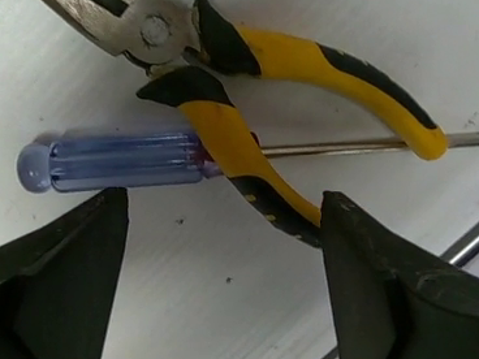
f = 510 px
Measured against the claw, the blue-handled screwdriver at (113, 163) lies left.
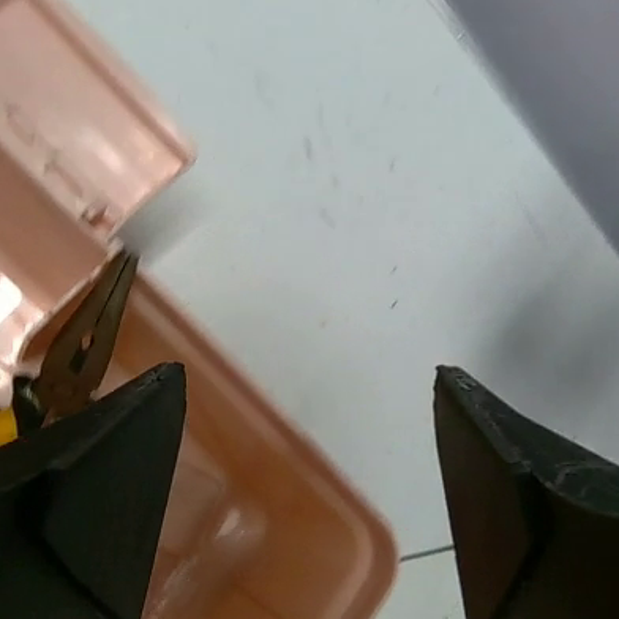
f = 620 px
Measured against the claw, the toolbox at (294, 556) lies left.
